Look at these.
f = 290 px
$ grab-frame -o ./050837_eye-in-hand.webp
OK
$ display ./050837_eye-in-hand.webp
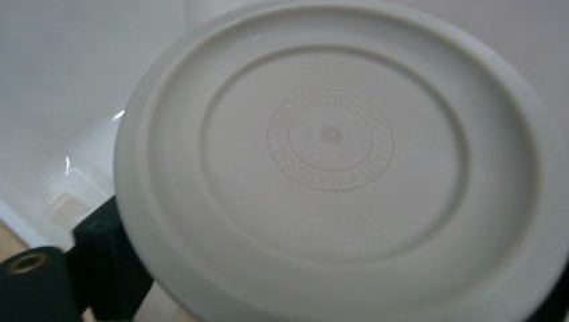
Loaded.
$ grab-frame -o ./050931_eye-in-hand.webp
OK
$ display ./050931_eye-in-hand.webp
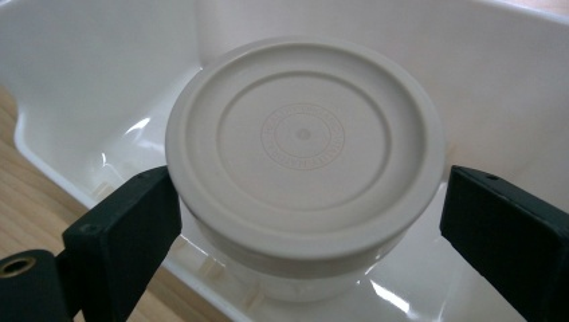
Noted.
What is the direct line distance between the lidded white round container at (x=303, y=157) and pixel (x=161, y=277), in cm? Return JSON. {"value_cm": 11.1}
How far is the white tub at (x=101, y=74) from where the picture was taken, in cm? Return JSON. {"value_cm": 16.5}
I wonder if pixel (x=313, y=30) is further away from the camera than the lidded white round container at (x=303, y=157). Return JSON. {"value": true}
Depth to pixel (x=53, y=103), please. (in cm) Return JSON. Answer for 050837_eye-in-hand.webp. {"value_cm": 13.6}
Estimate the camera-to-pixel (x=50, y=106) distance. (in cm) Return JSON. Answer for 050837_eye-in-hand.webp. {"value_cm": 13.5}
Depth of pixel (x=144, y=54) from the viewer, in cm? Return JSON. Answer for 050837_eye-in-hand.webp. {"value_cm": 16.6}
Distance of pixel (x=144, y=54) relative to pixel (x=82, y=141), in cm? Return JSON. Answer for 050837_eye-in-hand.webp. {"value_cm": 5.9}
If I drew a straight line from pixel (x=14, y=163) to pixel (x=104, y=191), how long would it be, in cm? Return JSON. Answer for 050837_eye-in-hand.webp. {"value_cm": 3.7}
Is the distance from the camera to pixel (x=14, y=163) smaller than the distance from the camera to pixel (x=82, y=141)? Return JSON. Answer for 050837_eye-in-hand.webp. {"value": true}
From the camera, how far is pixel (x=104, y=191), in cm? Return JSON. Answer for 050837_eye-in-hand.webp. {"value_cm": 14.3}
